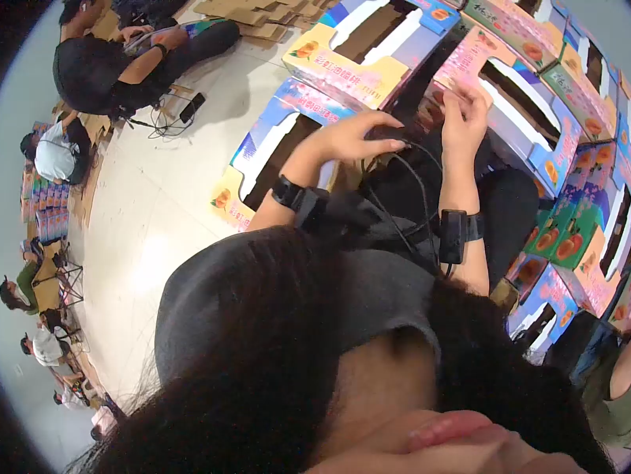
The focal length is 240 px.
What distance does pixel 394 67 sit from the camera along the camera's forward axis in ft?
1.247

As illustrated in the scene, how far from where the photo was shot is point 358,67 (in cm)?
39.6

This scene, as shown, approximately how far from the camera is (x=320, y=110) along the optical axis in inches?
20.05

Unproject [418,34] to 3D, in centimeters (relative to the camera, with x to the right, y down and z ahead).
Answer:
(21.3, -44.9, 35.6)

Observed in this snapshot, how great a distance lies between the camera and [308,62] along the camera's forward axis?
1.352 ft

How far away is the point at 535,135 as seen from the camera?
32.9 centimetres

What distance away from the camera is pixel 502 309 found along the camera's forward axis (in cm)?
39.4

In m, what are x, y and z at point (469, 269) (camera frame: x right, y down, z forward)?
(0.213, 0.047, 0.286)

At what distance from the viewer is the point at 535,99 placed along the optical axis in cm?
30.3

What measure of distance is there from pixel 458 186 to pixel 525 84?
0.408 m

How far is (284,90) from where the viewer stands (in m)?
0.516

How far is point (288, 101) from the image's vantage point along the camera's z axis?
52.0 centimetres

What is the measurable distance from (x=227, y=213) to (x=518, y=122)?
72.4 centimetres

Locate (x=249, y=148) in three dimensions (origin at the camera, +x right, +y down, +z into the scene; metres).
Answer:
(-0.169, -0.219, 0.562)

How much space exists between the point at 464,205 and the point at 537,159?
30.9 centimetres
